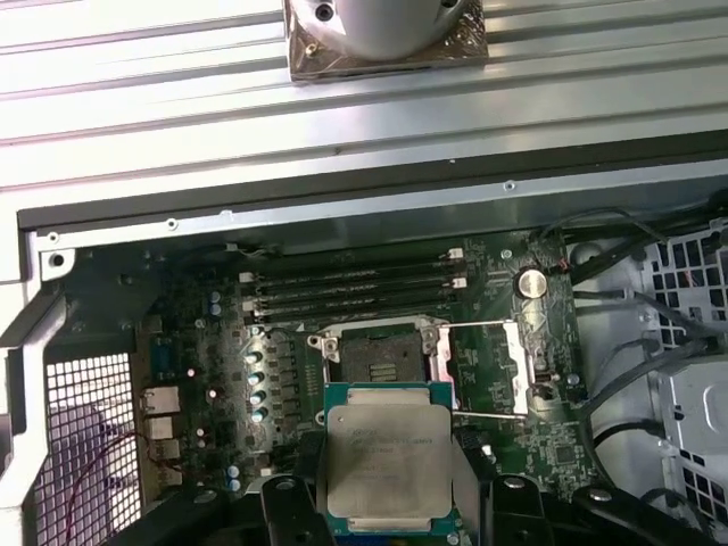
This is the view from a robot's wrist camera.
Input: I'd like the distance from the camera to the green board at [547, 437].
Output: 31.9 cm
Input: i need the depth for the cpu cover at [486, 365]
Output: 32.3 cm
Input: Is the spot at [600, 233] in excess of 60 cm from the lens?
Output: no
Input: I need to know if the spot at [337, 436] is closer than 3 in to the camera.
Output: no
